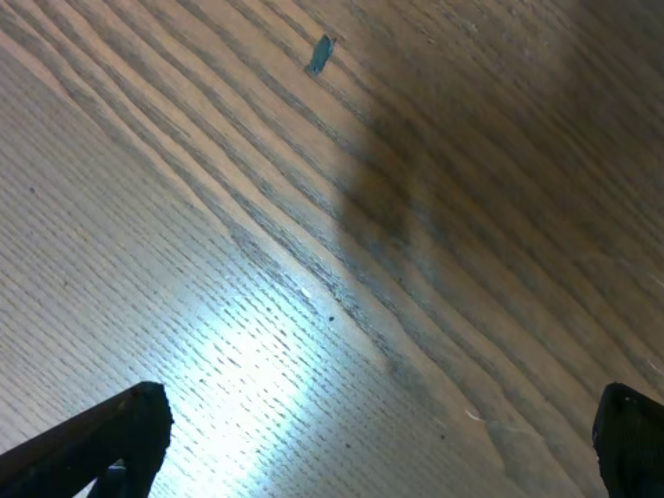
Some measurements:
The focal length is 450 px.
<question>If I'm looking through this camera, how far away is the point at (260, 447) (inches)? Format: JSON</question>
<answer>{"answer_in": 7.5}</answer>
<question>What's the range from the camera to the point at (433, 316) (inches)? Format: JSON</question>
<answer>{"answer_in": 6.8}</answer>
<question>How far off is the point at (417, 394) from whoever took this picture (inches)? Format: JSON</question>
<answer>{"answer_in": 7.0}</answer>
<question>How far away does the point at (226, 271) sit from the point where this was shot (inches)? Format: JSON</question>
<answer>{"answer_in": 7.1}</answer>
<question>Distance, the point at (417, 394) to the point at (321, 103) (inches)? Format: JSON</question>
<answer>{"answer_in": 4.7}</answer>
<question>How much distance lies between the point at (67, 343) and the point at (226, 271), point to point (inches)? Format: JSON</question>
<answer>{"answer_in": 3.0}</answer>
